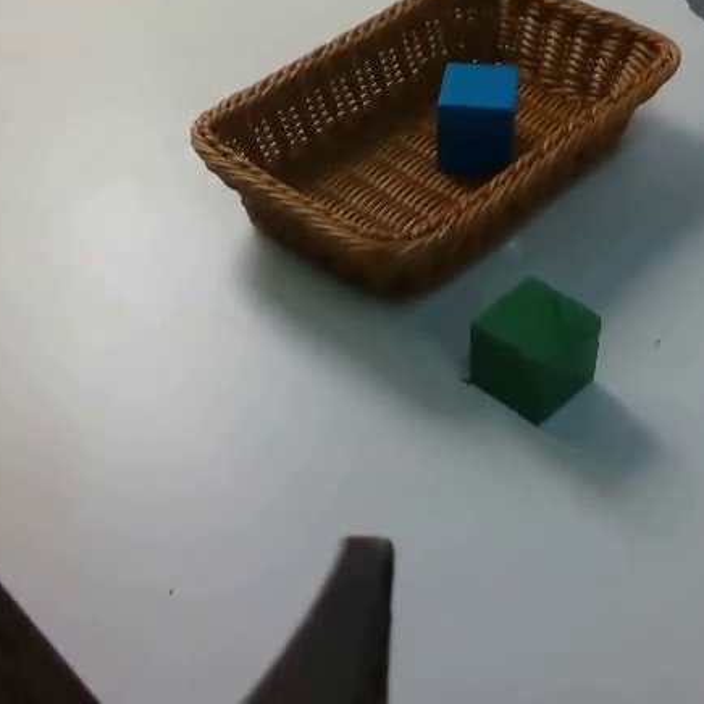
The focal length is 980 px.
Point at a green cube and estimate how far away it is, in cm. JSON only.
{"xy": [533, 349], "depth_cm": 50.0}
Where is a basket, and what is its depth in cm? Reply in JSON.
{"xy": [310, 220], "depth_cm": 55.2}
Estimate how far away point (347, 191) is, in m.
0.661
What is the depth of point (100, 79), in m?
0.781
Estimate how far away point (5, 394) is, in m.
0.558
